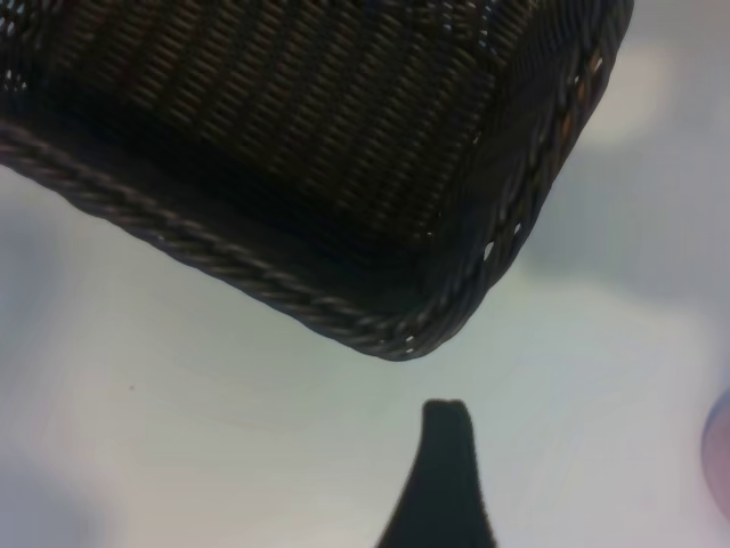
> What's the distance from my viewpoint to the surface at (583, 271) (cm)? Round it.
About 34 centimetres.
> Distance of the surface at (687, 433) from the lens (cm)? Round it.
That's 32 centimetres.
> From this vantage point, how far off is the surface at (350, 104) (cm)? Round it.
The depth is 35 centimetres.
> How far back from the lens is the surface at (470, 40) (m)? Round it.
Somewhere near 0.36 metres.
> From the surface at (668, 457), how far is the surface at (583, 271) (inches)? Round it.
Roughly 4 inches in a straight line.
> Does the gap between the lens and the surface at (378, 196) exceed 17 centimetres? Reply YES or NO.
YES
